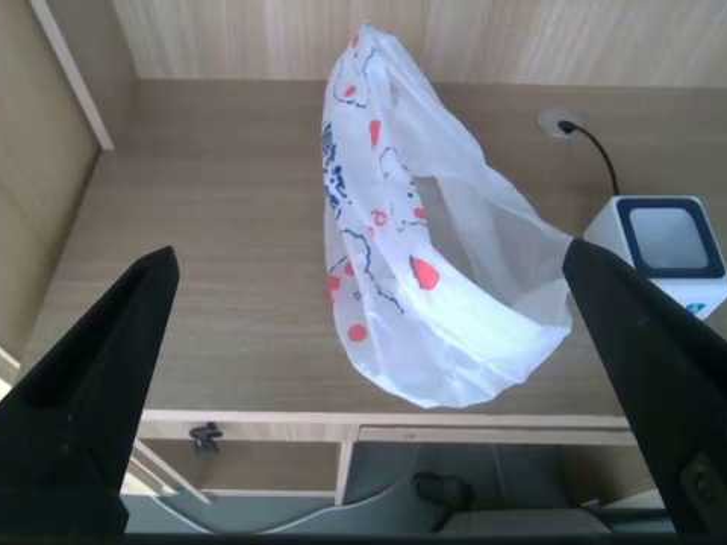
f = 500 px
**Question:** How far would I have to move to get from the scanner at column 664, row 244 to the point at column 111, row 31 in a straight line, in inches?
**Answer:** Looks like 25.7 in.

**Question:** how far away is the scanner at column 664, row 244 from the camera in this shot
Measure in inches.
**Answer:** About 19.9 in from the camera.

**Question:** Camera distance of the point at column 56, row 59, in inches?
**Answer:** The point at column 56, row 59 sits about 20.1 in away.

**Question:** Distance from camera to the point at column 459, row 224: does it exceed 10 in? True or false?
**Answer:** true

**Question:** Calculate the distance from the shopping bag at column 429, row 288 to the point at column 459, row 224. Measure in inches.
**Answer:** roughly 7.6 in

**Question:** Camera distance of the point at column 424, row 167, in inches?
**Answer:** It's about 22.5 in away.

